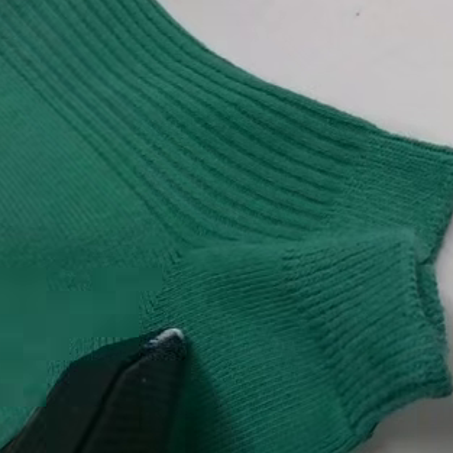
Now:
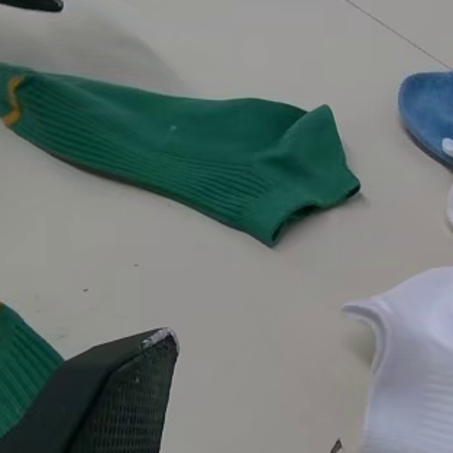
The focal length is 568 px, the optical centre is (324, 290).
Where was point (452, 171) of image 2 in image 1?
out of view
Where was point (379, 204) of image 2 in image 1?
out of view
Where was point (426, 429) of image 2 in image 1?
out of view
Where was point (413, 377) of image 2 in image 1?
out of view
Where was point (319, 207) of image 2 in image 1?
out of view
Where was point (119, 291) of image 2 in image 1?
out of view
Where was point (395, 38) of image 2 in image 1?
out of view
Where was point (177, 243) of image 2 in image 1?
out of view
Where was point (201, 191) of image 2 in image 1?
out of view
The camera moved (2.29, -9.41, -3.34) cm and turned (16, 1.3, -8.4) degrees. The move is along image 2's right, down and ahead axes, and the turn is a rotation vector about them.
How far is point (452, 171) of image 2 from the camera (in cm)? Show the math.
Match in image 1: out of view, so can't triangulate
Depth by eye ≈ 29.9 cm
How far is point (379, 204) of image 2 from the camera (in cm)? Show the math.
Match in image 1: out of view, so can't triangulate
Depth by eye ≈ 27.8 cm
